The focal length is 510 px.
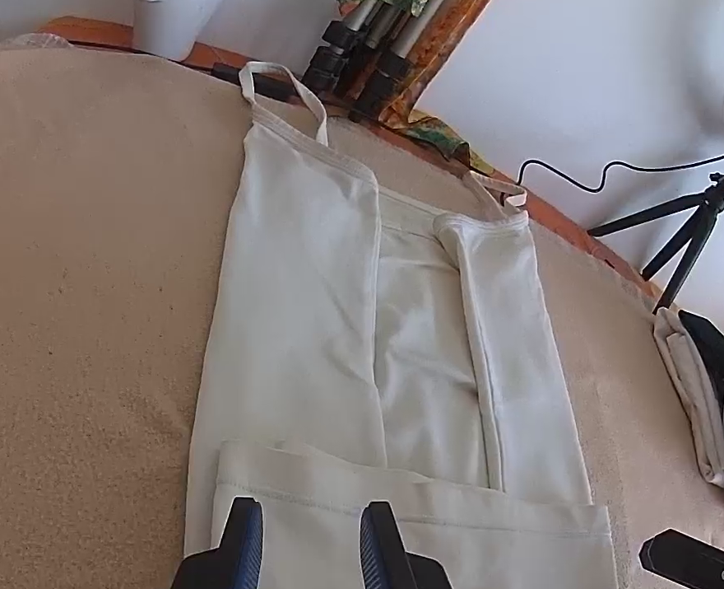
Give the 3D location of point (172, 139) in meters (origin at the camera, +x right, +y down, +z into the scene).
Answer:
(-0.113, -0.099, 0.286)

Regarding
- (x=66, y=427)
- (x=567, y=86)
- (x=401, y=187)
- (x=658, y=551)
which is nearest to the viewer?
(x=66, y=427)

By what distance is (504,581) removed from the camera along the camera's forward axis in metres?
0.19

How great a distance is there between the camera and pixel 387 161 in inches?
15.66

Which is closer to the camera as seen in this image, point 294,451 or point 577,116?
point 294,451

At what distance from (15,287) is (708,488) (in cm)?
54.6

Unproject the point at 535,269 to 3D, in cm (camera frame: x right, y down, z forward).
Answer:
(12.9, -2.1, 36.3)

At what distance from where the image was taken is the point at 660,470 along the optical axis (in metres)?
0.33

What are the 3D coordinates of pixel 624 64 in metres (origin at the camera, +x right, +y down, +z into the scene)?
(0.279, -0.252, 0.443)

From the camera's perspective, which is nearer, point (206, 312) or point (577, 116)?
point (206, 312)

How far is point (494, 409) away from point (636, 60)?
42.4cm

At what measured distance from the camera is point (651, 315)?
0.52m

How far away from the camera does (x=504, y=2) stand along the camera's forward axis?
41.0 centimetres

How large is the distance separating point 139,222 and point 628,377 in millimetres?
390

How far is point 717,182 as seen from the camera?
19.66 inches

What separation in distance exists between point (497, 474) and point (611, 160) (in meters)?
0.45

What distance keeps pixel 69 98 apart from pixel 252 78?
16.4 cm

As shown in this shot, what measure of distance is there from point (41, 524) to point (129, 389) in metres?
0.06

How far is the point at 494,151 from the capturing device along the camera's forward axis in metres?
0.53

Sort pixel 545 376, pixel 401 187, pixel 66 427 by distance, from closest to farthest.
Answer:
pixel 66 427 → pixel 545 376 → pixel 401 187

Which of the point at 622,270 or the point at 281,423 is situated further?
the point at 622,270

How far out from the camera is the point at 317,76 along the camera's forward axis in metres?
0.41

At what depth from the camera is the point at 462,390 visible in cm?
26.0
